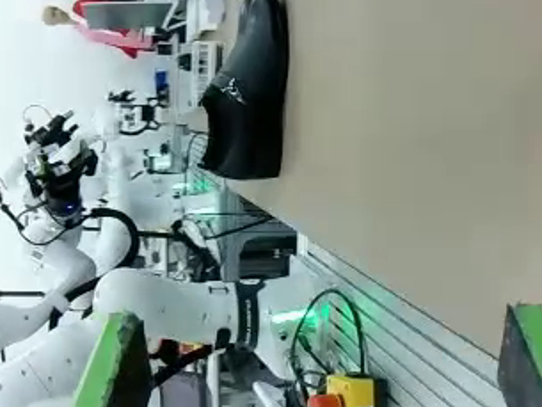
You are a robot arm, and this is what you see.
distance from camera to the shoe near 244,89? ~844 millimetres
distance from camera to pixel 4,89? ~4787 millimetres
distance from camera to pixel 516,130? ~360 millimetres
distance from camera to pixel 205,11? ~2310 millimetres
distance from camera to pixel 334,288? ~1062 millimetres
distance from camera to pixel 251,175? ~887 millimetres
